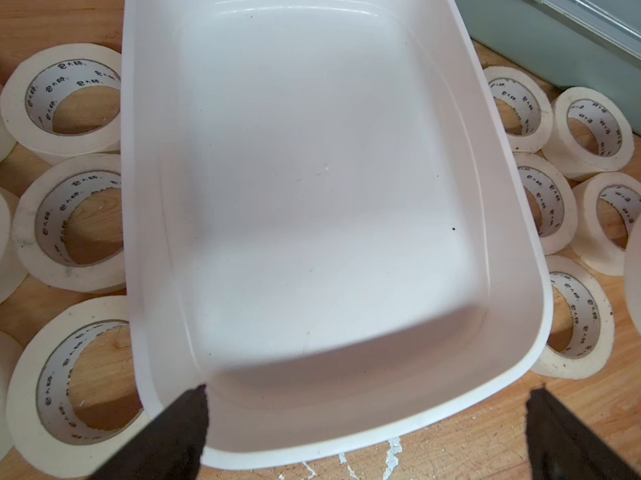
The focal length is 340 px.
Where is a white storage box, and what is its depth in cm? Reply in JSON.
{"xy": [337, 272], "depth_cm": 34.9}
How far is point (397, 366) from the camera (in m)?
0.33
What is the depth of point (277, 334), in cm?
32.0
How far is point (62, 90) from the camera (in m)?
0.35
